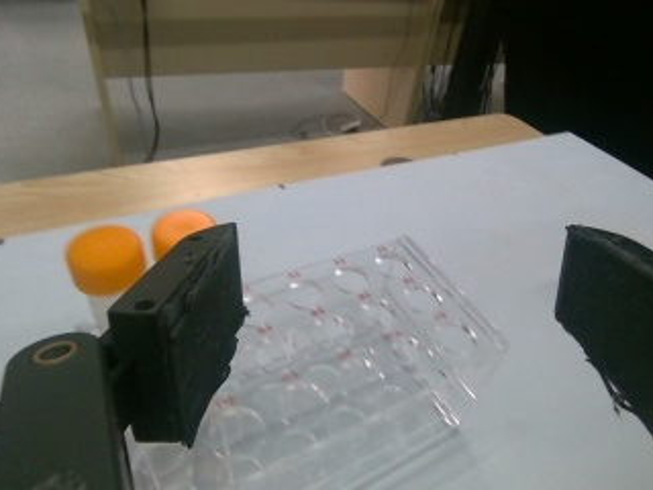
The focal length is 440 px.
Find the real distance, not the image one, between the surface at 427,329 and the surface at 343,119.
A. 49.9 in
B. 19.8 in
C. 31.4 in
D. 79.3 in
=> D
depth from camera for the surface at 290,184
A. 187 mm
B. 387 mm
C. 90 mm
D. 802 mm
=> B
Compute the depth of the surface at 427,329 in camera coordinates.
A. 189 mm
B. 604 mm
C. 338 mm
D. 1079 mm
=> A
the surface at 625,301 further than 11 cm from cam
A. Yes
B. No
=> B
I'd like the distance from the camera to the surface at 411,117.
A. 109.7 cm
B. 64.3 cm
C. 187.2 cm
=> C
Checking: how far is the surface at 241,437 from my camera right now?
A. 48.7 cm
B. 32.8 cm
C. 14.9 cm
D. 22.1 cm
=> C
